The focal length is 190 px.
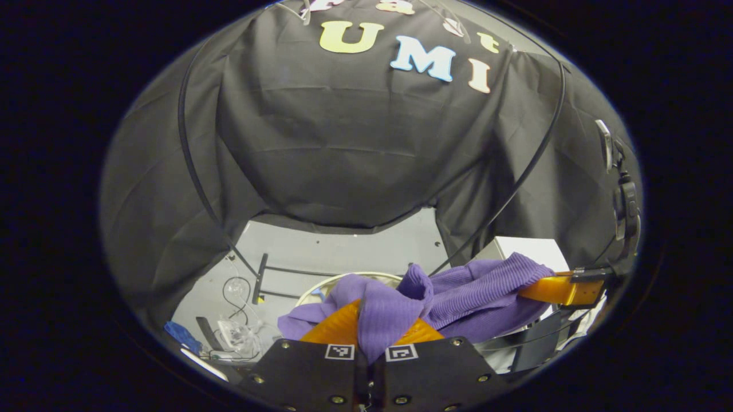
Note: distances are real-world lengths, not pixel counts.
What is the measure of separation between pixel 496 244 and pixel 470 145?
759 mm

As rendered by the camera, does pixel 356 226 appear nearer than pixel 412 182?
No

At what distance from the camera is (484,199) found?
1035 millimetres

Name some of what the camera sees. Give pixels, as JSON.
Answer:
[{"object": "ribbed purple knit garment", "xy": [458, 291]}]

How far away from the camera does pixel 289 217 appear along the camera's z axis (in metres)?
1.216

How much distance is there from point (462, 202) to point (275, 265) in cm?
134.9

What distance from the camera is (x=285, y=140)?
812 mm

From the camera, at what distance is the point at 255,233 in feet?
3.604

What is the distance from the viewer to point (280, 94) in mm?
631

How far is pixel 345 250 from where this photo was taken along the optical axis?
1111 mm

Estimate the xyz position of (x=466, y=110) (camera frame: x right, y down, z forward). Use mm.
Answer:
(576, -642, 789)

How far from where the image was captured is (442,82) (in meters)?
0.671

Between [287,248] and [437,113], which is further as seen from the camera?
[287,248]

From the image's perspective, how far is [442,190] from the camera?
1183 millimetres

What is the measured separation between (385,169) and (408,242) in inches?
22.86

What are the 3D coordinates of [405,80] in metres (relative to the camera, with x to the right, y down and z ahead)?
(0.194, -0.719, 0.670)

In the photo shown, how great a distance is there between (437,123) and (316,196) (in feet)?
2.832

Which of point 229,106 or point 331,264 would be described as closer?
point 229,106
